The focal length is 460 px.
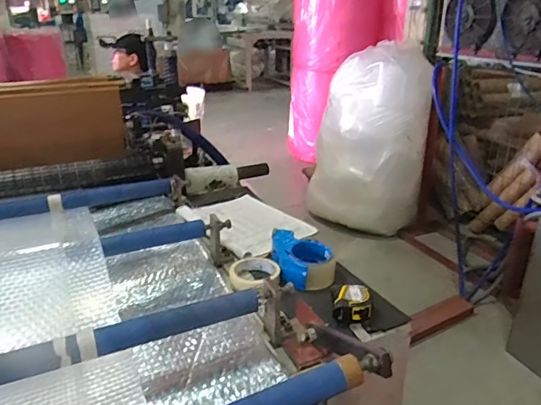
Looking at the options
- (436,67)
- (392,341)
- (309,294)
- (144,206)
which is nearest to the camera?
(392,341)

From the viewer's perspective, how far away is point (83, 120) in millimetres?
1523

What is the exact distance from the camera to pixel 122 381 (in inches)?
24.60

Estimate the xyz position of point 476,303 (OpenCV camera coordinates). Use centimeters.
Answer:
(93.3, 45.7, 208.6)

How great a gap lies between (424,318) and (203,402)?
5.132ft

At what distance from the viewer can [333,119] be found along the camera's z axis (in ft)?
8.727

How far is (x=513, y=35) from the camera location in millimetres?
1877

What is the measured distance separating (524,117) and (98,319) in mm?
2637

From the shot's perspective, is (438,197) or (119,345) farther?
(438,197)

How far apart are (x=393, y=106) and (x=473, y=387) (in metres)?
1.405

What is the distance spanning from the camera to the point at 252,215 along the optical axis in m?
1.136

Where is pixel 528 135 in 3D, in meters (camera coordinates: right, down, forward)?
(1.371, -0.354, 2.447)

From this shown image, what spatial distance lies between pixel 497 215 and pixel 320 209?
98.8cm

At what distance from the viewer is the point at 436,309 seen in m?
2.001

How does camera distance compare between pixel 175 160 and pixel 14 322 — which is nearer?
pixel 14 322

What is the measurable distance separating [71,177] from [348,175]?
173.0 centimetres

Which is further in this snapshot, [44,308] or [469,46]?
[469,46]

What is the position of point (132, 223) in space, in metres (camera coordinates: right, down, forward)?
(-0.327, 0.051, 1.095)

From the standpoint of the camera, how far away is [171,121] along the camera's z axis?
1.313 metres

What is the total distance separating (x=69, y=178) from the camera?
1.135m

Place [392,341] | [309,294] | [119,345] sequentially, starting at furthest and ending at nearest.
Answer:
1. [309,294]
2. [392,341]
3. [119,345]

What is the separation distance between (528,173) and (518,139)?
0.921 ft

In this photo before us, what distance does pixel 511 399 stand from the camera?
1.672m
